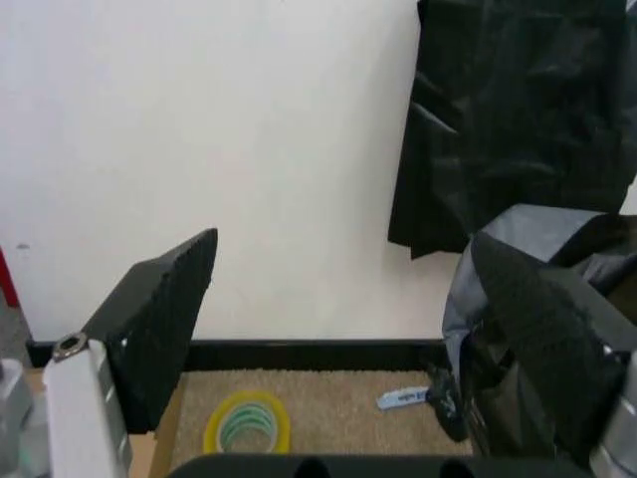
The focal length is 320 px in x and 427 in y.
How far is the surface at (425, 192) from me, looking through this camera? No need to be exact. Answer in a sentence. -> The surface at (425, 192) sits 44 centimetres from the camera.
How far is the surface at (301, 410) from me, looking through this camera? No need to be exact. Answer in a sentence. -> The surface at (301, 410) sits 55 centimetres from the camera.
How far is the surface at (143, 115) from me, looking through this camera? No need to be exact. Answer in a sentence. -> The surface at (143, 115) sits 44 centimetres from the camera.
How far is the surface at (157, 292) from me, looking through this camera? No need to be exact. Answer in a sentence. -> The surface at (157, 292) sits 8 centimetres from the camera.
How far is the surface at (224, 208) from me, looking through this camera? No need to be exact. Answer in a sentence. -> The surface at (224, 208) sits 49 centimetres from the camera.
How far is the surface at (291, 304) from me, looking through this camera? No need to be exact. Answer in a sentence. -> The surface at (291, 304) sits 56 centimetres from the camera.
